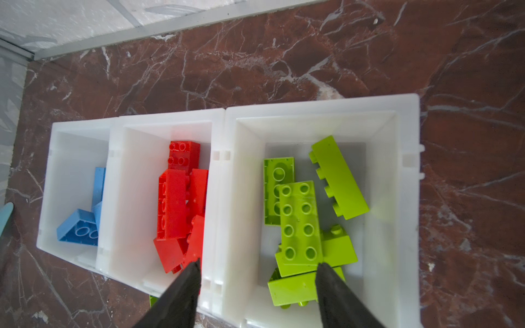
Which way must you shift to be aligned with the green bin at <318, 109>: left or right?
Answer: right
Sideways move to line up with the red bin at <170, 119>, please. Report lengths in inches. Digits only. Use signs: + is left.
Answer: +2.8
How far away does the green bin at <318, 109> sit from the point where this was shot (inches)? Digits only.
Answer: 4.6
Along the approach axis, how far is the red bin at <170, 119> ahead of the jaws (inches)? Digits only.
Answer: 3.9
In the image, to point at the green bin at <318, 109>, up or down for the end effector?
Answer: up
